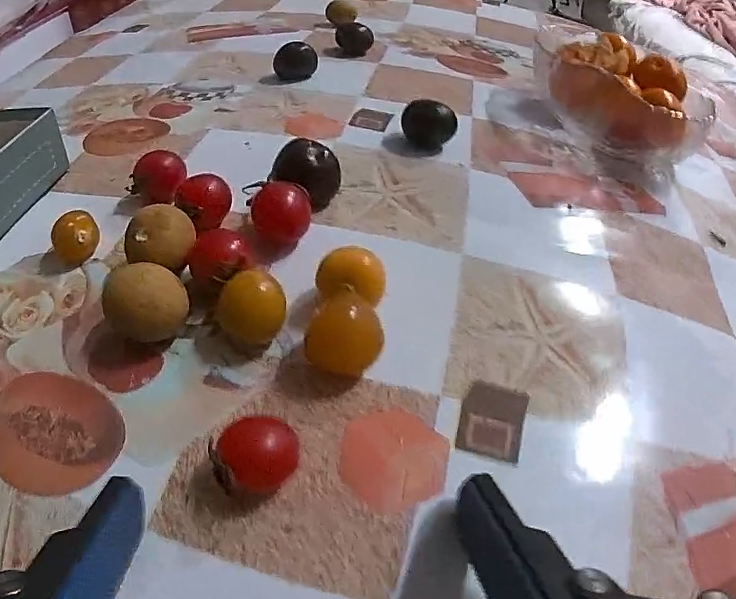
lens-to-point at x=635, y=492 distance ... 122 mm
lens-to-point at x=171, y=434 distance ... 123 mm
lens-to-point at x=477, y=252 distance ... 182 mm
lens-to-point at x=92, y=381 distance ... 131 mm
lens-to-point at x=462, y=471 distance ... 124 mm
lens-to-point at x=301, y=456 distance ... 123 mm
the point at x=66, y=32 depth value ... 1714 mm
